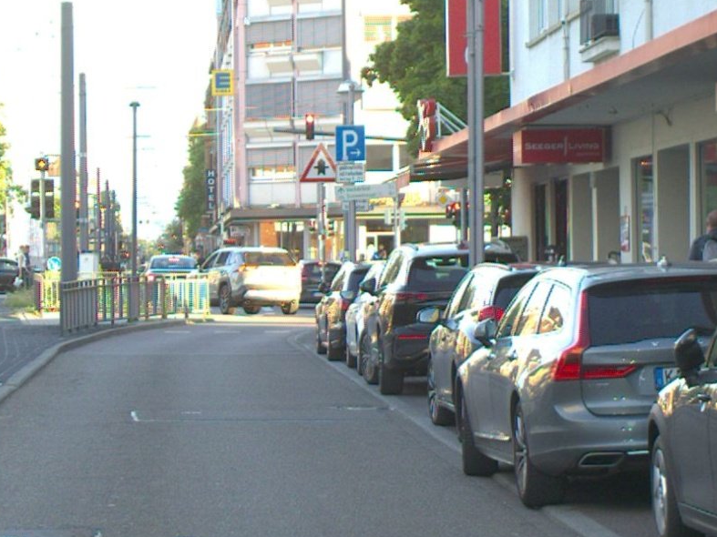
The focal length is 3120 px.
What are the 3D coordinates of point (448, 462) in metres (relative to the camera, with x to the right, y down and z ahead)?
(0.67, 1.44, 23.31)

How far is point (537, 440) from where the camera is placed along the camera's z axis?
19445mm

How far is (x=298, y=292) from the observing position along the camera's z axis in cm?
7600

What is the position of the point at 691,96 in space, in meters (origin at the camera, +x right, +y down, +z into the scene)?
(4.12, -2.11, 38.90)

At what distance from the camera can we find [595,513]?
18.6 metres

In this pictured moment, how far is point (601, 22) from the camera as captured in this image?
5101 cm

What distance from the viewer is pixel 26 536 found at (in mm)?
17208

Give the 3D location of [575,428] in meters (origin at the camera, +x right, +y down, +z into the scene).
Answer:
(1.27, 0.93, 18.39)

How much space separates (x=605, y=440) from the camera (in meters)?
18.2

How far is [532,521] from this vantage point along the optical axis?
18.3 m

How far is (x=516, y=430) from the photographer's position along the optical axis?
2074 cm

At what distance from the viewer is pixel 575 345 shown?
18.2 meters
